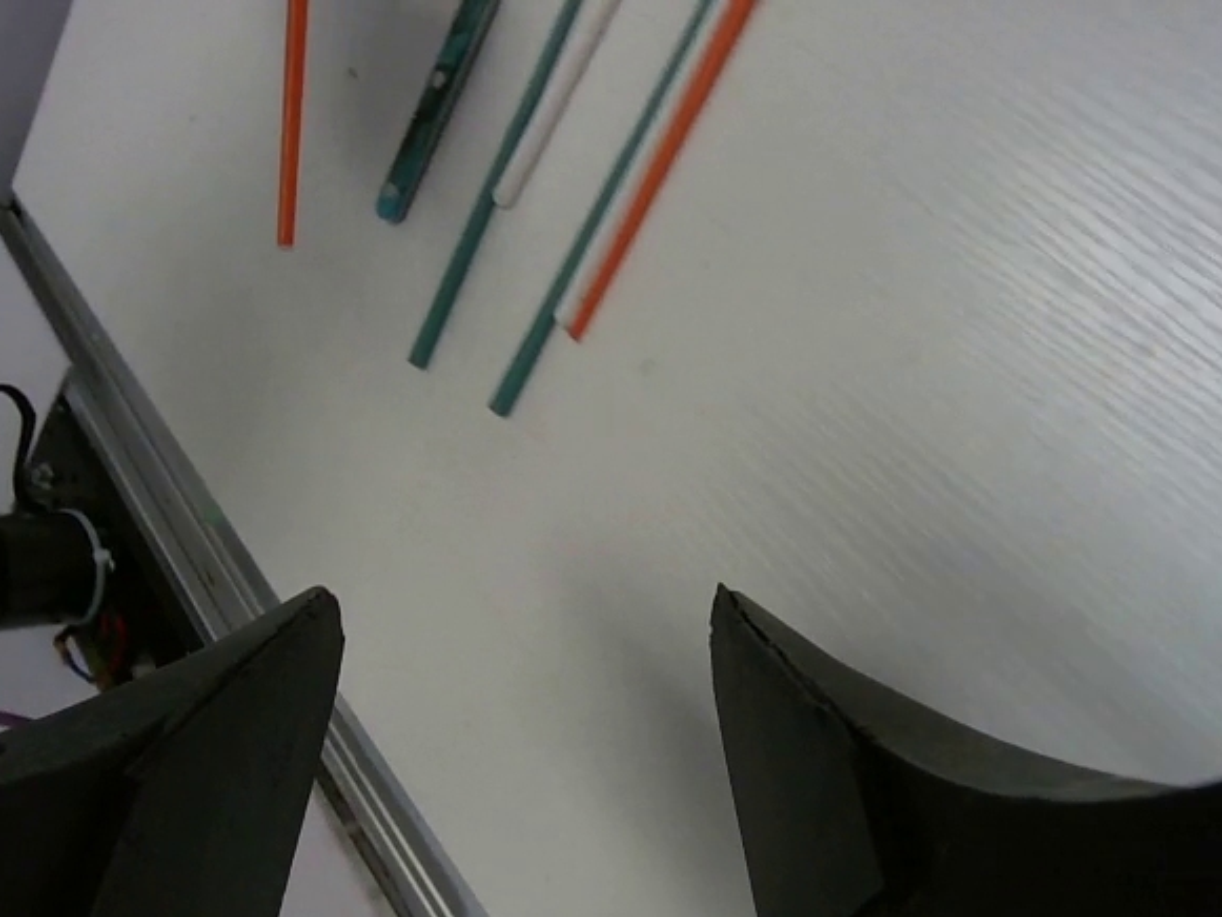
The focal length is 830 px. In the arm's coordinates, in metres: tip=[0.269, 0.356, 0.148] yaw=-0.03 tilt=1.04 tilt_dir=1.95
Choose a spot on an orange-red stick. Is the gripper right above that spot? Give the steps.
Orange-red stick: pixel (682, 110)
Going straight down, the gripper lands at: (770, 581)
Gap right in the image ≈ -0.027 m
Gap up in the image ≈ 0.152 m
Image right, in the arm's axes = (cos(yaw), sin(yaw)) = (cos(-0.03), sin(-0.03)) = (1.000, -0.030)
Image up, in the arm's axes = (-sin(yaw), cos(yaw)) = (0.030, 1.000)
Move = gap right * image right + gap up * image up = -0.027 * (1.000, -0.030) + 0.152 * (0.030, 1.000) = (-0.022, 0.153) m
New position = tip + move = (0.269, 0.356) + (-0.022, 0.153) = (0.247, 0.509) m
Distance to move = sqrt((-0.022)^2 + 0.153^2) = 0.155 m
Lined up (within 0.02 m)? 0.155 >= 0.02, so no
